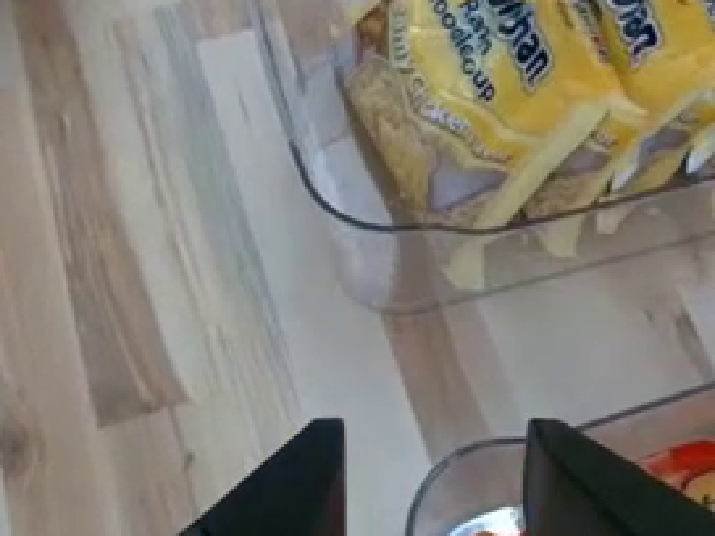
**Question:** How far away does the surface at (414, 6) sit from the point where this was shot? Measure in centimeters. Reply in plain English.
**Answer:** Measured from the camera, the surface at (414, 6) is 37.3 centimeters away.

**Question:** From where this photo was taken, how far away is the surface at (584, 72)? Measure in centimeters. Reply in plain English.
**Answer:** From where the picture was taken, the surface at (584, 72) is about 32.1 centimeters away.

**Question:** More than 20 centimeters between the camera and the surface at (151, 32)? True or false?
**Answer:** true

